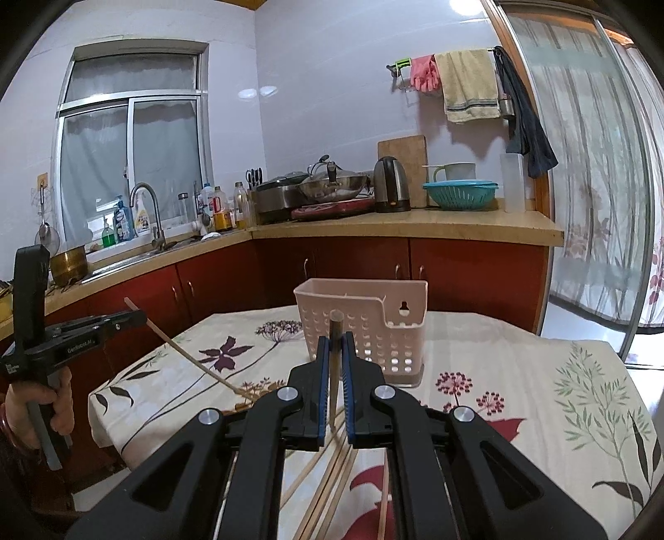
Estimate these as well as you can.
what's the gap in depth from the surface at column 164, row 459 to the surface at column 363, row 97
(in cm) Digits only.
105.4
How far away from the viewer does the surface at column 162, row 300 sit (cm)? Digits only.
78.2
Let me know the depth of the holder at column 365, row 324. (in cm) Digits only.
32.8
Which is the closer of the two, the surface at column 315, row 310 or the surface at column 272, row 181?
surface at column 315, row 310
